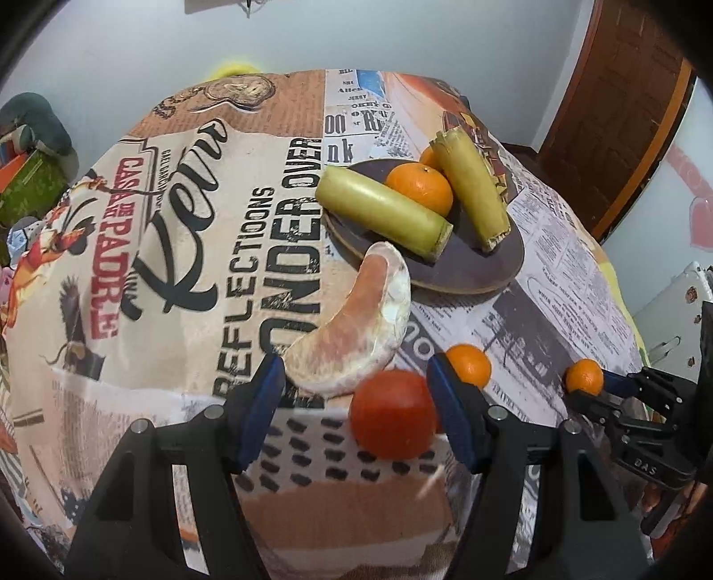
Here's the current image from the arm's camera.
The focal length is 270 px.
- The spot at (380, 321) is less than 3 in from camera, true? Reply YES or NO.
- NO
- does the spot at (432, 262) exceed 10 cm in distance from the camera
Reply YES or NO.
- YES
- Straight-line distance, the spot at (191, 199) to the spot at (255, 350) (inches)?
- about 6.8 in
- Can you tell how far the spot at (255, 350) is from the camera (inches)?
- about 6.5 in
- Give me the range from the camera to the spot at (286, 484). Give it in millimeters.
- about 118 mm
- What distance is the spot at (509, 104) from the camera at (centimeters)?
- about 132.1 cm
